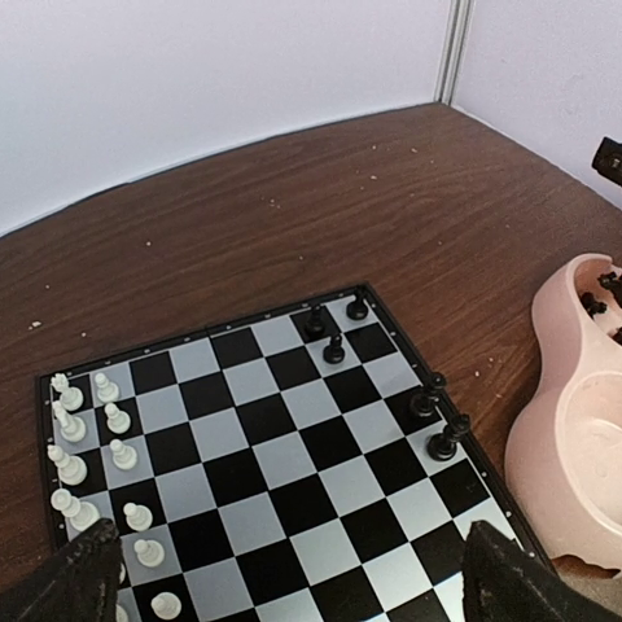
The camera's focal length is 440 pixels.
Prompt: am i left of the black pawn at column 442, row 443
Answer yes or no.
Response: yes

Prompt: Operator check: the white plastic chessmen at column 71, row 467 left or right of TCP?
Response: Left, as far as I can tell.

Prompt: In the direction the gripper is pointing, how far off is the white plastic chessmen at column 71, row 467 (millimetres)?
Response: Around 118 millimetres to go.

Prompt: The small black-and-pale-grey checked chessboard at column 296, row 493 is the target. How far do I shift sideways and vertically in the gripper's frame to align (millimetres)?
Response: The gripper should go 2 millimetres to the right and 108 millimetres down.

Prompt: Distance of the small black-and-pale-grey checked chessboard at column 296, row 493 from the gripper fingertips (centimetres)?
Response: About 16.3 centimetres.

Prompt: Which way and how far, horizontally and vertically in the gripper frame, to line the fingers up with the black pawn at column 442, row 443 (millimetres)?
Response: The sideways and vertical offset from the gripper's axis to the black pawn at column 442, row 443 is 94 millimetres to the right and 89 millimetres down.

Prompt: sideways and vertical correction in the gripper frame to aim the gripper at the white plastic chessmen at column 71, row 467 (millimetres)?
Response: Aligning the claw with the white plastic chessmen at column 71, row 467 in gripper coordinates takes 139 millimetres to the left and 94 millimetres down.

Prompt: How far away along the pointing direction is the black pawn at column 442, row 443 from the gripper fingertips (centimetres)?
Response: Roughly 14.2 centimetres ahead of the tips.

